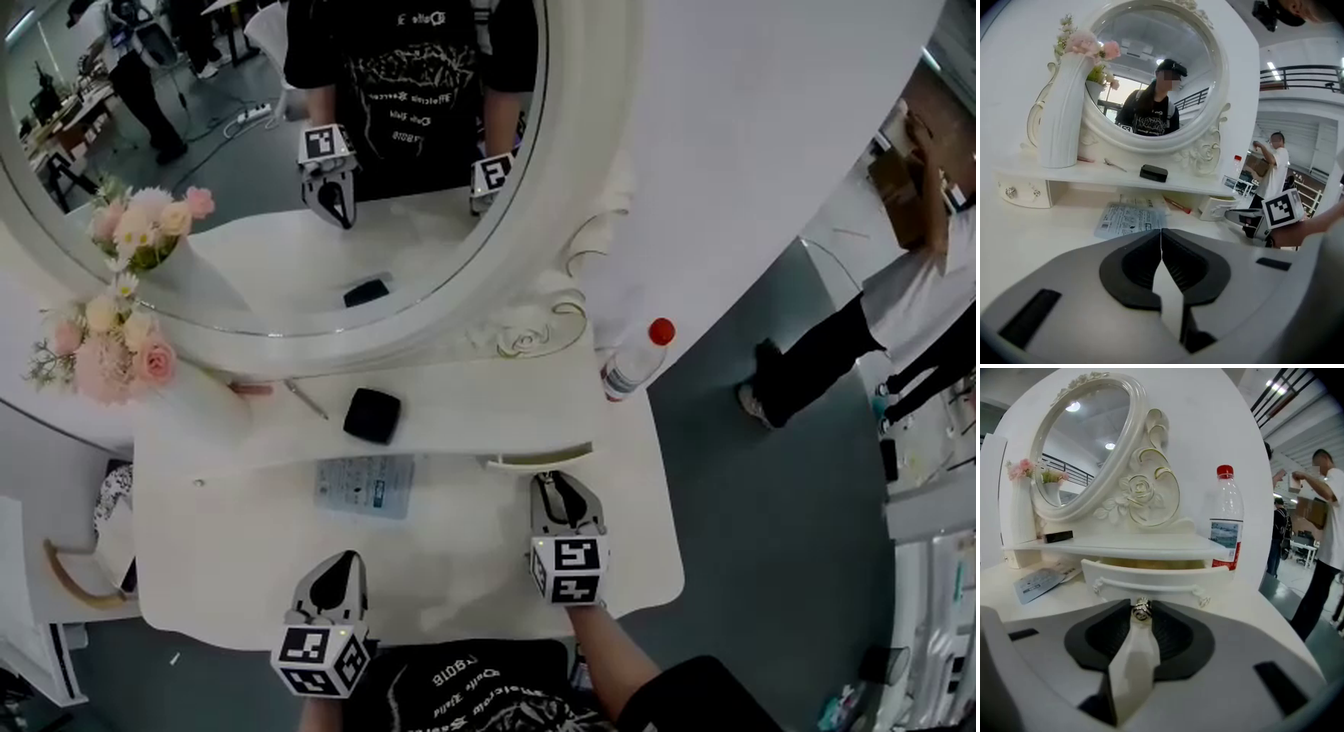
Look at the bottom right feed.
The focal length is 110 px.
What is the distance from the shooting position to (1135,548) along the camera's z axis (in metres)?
0.127

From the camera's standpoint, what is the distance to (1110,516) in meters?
0.232

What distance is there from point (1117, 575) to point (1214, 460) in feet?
1.002

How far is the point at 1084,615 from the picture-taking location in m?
0.058

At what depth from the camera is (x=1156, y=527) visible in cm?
22.8

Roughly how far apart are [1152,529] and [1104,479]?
164 mm

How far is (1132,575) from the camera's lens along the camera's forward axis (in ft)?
0.355

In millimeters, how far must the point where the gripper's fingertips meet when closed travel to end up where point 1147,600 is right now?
10

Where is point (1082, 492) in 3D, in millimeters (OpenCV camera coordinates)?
(-194, -148, 205)

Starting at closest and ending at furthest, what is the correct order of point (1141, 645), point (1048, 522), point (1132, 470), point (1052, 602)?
point (1141, 645) < point (1052, 602) < point (1132, 470) < point (1048, 522)

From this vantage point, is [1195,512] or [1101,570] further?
[1195,512]

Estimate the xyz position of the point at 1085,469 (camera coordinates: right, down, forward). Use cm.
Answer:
(-222.6, -248.9, 228.6)

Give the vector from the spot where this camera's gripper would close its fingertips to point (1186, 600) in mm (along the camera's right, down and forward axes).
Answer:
(49, 2, 7)

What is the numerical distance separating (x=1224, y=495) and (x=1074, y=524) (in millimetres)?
365

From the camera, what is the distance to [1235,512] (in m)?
0.162

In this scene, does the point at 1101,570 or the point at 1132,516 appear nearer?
the point at 1101,570

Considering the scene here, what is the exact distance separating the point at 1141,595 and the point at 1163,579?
3.2 cm

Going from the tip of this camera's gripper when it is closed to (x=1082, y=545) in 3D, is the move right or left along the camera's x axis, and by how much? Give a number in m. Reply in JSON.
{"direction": "left", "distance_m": 0.091}

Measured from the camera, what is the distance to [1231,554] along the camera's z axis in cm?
17.4

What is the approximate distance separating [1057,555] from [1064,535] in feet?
0.498

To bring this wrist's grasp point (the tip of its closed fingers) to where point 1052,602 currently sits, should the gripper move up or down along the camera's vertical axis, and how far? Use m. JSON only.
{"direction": "down", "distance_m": 0.038}

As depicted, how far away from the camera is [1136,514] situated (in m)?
0.223

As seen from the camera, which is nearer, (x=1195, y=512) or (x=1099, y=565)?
(x=1099, y=565)

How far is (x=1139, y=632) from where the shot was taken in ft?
0.373

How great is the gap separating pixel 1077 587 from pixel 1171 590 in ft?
0.612

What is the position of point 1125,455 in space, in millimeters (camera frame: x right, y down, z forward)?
(-74, -210, 182)

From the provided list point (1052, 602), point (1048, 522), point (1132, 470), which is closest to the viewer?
point (1052, 602)
